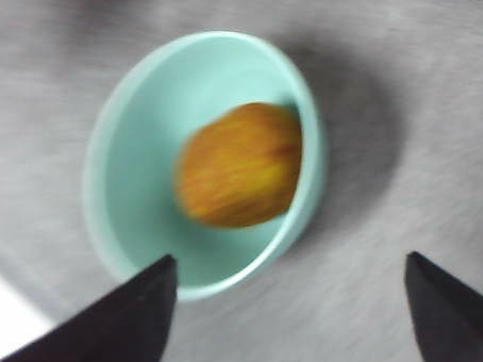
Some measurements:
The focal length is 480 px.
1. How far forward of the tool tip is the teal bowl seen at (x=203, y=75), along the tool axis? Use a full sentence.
The gripper's remaining advance to be level with the teal bowl seen at (x=203, y=75) is 5.8 in.
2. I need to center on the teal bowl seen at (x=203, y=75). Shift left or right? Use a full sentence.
With the gripper as reference, the teal bowl seen at (x=203, y=75) sits to the left.
